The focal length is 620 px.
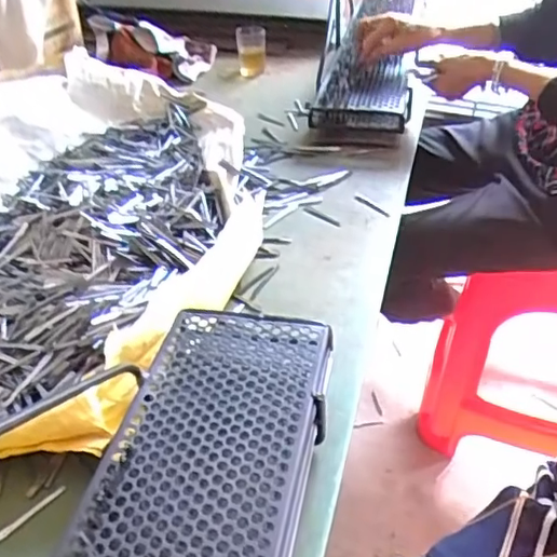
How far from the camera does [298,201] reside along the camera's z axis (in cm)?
89.1

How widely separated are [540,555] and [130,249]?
55.8cm

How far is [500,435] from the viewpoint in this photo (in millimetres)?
1180

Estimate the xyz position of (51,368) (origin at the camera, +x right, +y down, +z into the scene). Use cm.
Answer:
(-21.7, 8.6, 59.6)

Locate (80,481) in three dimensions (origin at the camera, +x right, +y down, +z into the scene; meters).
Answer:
(-0.171, 0.176, 0.541)

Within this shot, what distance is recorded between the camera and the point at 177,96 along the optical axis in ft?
3.730

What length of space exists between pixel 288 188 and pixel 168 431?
517mm

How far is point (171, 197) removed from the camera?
33.29 inches

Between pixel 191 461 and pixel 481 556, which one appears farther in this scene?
pixel 191 461

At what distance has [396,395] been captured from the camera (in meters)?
1.596

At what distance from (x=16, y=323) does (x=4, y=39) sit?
33.97 inches

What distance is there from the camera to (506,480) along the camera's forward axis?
119.3 cm

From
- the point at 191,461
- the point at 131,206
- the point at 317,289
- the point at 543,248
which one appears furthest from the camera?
the point at 543,248

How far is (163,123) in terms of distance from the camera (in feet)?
3.615

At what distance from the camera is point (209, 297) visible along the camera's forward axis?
27.50 inches

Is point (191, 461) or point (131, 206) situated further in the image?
point (131, 206)

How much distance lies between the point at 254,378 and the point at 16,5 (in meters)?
1.074

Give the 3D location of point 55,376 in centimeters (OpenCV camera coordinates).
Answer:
(-21.1, 9.2, 59.0)

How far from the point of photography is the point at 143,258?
2.439ft

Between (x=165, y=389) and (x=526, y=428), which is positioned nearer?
(x=165, y=389)

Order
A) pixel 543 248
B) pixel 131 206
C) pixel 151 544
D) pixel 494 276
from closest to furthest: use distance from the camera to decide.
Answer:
pixel 151 544 < pixel 131 206 < pixel 543 248 < pixel 494 276

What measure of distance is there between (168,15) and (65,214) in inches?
33.60

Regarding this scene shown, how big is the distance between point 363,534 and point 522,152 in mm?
736
